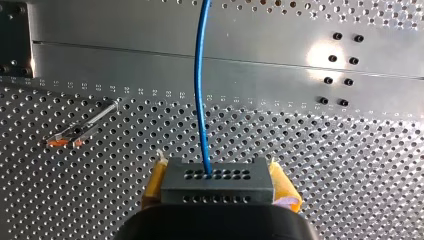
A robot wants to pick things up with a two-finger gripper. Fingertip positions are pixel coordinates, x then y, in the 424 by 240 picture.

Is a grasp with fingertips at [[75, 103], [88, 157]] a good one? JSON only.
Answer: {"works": true}

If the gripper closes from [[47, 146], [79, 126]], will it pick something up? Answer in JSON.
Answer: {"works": false, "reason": "finger_hits_object"}

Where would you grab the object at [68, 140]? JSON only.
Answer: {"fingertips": [[64, 117], [76, 149]]}

